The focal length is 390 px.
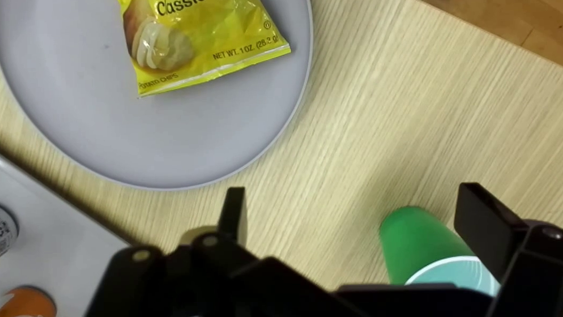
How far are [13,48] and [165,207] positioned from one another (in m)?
0.186

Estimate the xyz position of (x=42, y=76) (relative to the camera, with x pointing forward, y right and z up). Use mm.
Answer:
(335, -205, 70)

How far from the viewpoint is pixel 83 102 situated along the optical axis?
343mm

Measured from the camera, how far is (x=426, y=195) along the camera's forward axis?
0.370 metres

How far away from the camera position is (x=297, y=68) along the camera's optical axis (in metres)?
0.332

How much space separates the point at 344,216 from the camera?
38.0cm

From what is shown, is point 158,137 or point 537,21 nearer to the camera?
point 158,137

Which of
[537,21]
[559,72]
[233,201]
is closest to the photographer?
[233,201]

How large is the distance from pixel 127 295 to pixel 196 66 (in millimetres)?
250

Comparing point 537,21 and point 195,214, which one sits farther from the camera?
point 537,21

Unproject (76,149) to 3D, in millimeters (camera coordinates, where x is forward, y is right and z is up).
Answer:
(358, -189, 8)

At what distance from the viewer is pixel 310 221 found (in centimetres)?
38.1

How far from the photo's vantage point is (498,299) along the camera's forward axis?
84 millimetres

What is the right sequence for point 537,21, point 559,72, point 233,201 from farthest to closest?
1. point 537,21
2. point 559,72
3. point 233,201

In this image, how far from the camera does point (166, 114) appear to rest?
1.137 ft

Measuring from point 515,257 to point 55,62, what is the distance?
0.360 meters

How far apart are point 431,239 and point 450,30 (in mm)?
172

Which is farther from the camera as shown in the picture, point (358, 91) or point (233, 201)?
point (358, 91)

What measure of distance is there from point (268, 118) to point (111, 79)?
0.140 m

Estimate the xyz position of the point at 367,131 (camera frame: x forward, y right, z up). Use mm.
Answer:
(354, 78, 24)

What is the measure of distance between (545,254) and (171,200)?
12.70 inches

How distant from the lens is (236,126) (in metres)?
0.348

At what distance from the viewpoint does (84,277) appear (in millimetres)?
398
